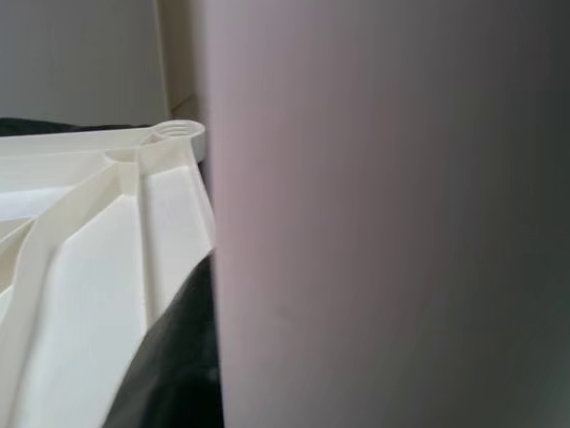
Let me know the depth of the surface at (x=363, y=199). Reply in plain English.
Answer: Along the camera's viewing axis, the surface at (x=363, y=199) is 4.9 cm out.
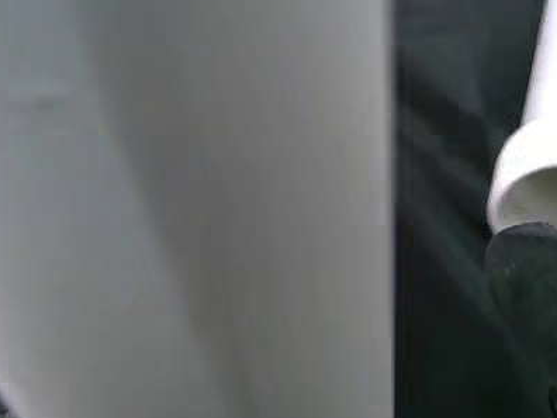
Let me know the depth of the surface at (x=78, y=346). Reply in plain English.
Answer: Along the camera's viewing axis, the surface at (x=78, y=346) is 5.7 cm out.
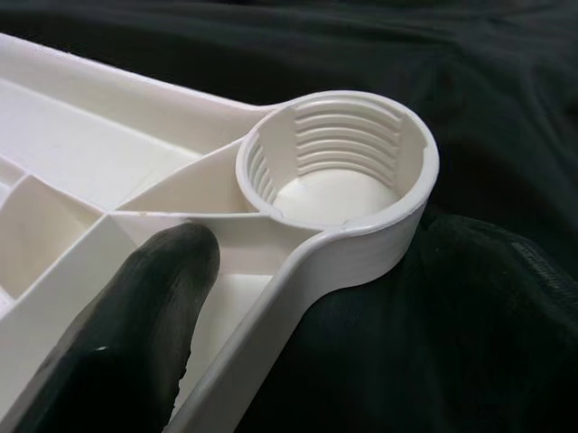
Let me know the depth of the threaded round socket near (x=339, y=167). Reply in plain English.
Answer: Along the camera's viewing axis, the threaded round socket near (x=339, y=167) is 13.9 cm out.
